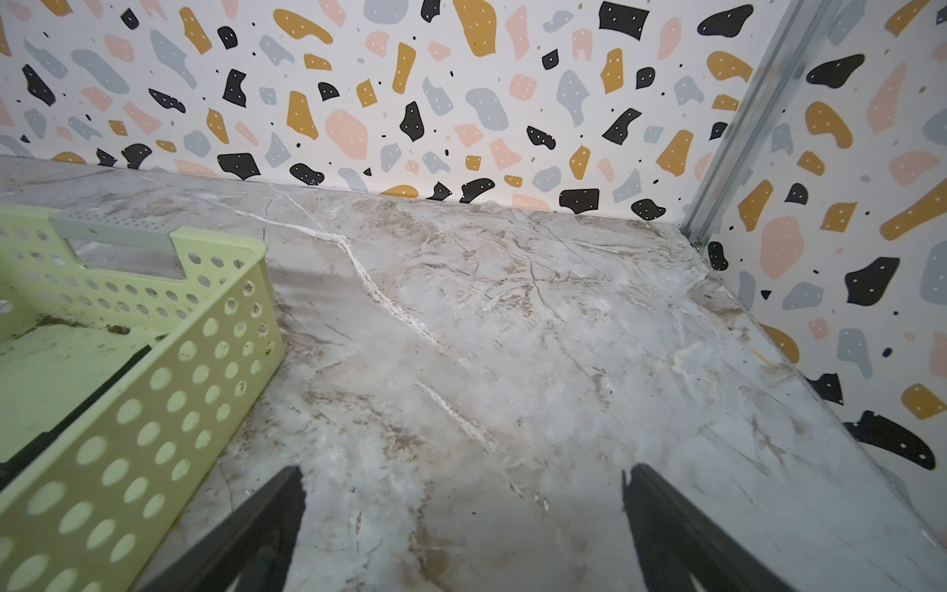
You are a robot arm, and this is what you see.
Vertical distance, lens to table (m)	0.195
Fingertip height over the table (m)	0.096
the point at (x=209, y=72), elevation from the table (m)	0.112
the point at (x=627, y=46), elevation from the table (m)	0.174
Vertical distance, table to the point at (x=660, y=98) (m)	0.130
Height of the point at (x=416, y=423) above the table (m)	0.000
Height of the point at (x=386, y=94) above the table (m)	0.106
